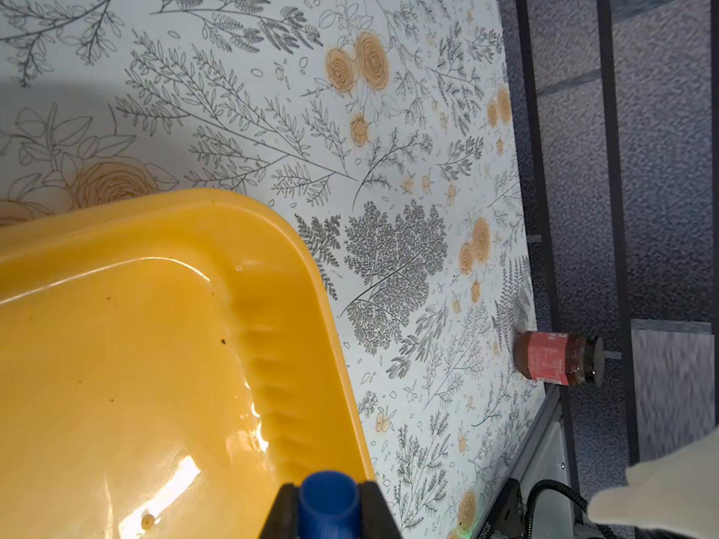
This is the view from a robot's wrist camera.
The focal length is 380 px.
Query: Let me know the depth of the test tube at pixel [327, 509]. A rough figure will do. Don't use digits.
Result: eight centimetres
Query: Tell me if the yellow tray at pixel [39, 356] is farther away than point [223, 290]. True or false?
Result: false
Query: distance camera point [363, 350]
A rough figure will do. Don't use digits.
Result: twenty-eight centimetres
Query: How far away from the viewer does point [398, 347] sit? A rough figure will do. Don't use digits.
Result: thirty-one centimetres
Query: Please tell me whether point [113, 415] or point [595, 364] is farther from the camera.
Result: point [595, 364]
